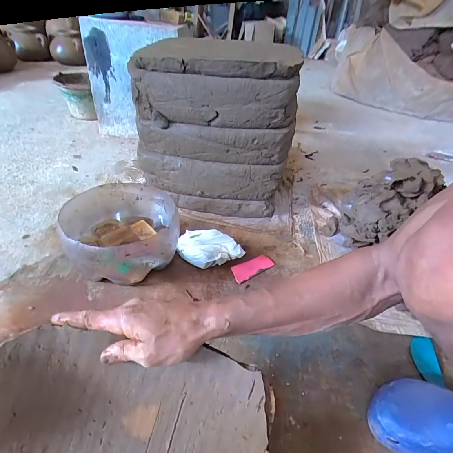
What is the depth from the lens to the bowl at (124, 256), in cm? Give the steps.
Edge pixels: (58, 232), (179, 232)
Actual size across the view ~ 28.0 cm
Apparent size = 179 - 58 = 121 px
Focal length ~ 300 px
Depth = focal length * actual size / apparent size = 300 * 28.0 / 121 = 69.4 cm
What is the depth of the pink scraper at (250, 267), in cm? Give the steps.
Edge pixels: (233, 276), (273, 260)
Actual size across the view ~ 10.0 cm
Apparent size = sqrt((273 - 233)**2 + (276 - 260)**2) = 43 px
Depth = focal length * actual size / apparent size = 300 * 10.0 / 43 = 69.8 cm
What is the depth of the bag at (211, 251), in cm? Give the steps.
Edge pixels: (176, 251), (243, 248)
Actual size across the view ~ 15.5 cm
Apparent size = sqrt((243 - 176)**2 + (251 - 248)**2) = 67 px
Depth = focal length * actual size / apparent size = 300 * 15.5 / 67 = 69.4 cm
